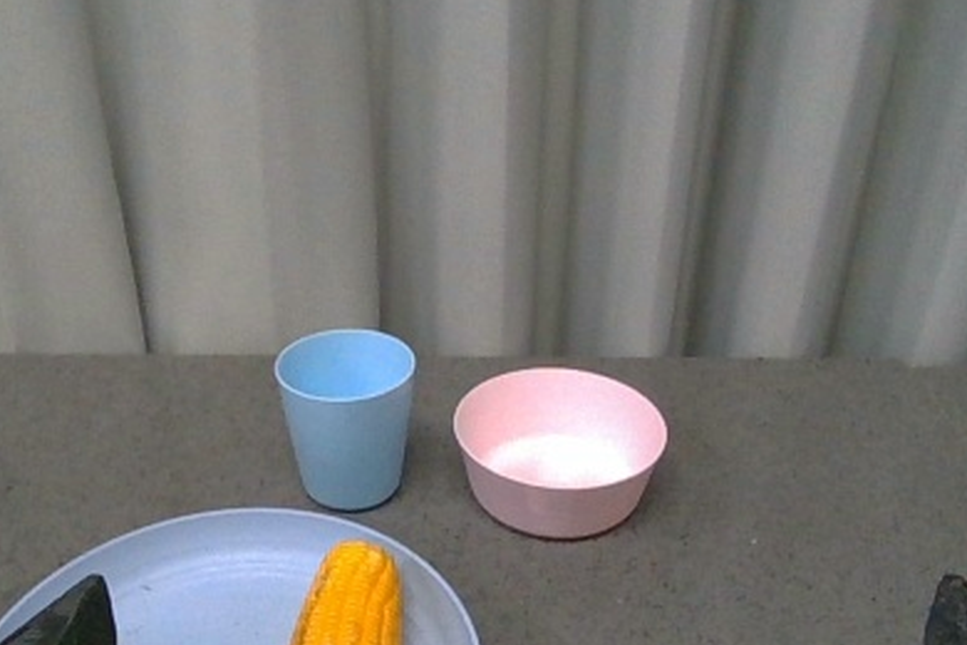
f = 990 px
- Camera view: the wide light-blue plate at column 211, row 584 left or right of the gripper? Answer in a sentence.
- I'm going with left.
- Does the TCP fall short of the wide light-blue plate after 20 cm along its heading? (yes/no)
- yes
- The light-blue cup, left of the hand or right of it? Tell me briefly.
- Left for the light-blue cup.
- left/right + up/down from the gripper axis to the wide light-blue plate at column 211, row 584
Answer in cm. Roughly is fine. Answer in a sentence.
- It's 11 cm left and 27 cm down in the gripper's frame.
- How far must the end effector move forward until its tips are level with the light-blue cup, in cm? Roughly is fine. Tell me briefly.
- 37 cm from the fingertips.
